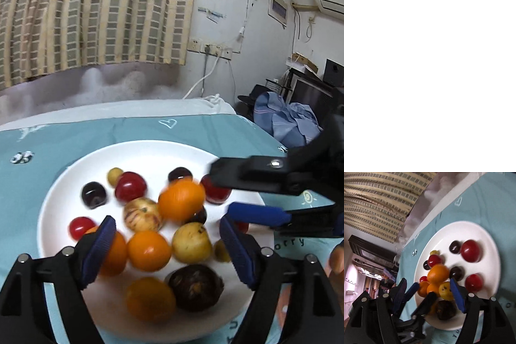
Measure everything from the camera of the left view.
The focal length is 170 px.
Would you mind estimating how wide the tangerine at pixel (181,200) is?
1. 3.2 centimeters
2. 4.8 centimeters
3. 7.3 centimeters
2
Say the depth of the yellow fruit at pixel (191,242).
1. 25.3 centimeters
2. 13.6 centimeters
2
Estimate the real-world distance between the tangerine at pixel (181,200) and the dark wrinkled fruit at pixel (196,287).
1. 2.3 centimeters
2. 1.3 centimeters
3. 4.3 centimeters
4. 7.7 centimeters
4
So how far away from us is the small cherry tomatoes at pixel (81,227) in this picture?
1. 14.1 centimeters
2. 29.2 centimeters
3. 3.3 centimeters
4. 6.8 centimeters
1
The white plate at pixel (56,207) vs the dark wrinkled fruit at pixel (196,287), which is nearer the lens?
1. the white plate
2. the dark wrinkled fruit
2
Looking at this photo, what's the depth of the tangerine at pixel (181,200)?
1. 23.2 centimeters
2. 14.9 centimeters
2
